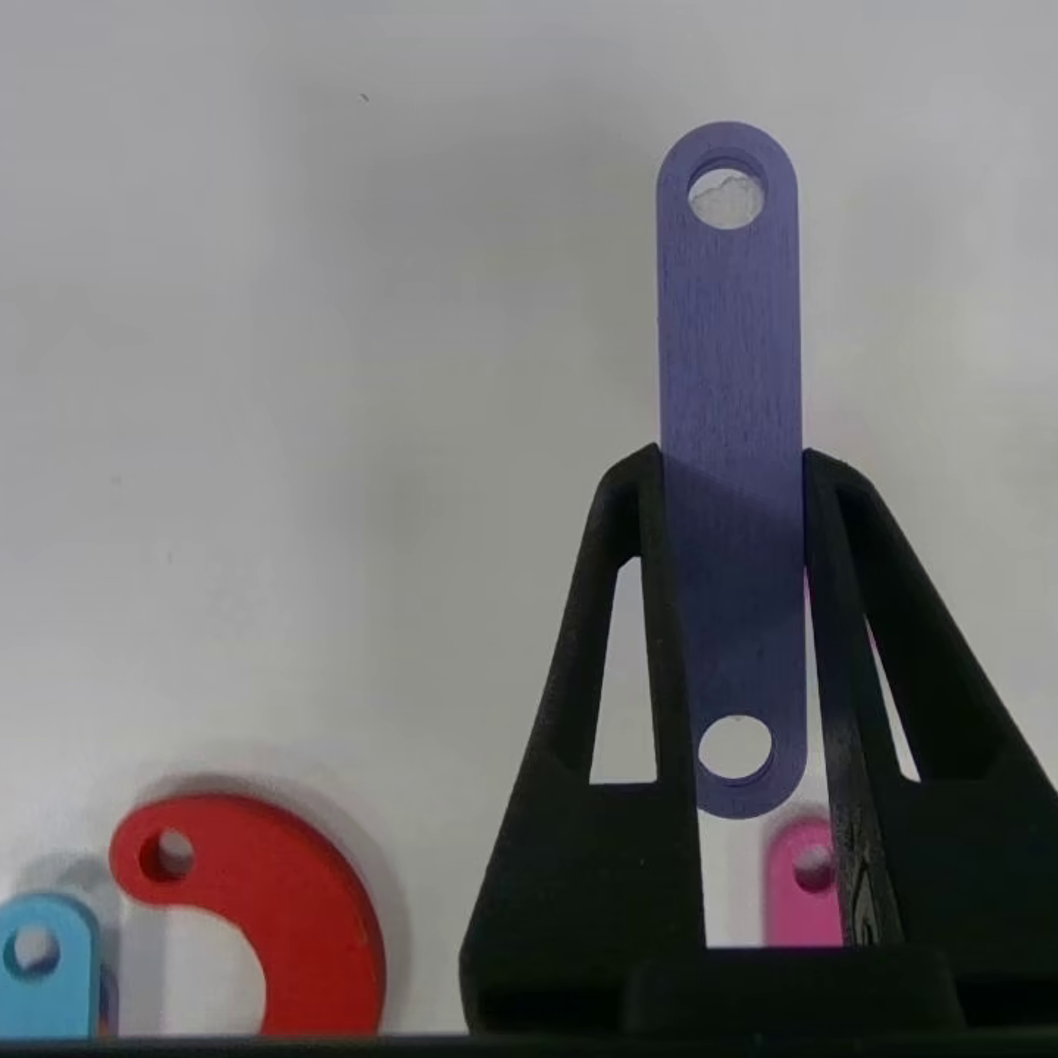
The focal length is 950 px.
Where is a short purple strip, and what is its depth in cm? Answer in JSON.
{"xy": [731, 366], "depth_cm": 11.8}
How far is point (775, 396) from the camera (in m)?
0.12
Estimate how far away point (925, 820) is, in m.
0.08
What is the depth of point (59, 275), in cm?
18.8
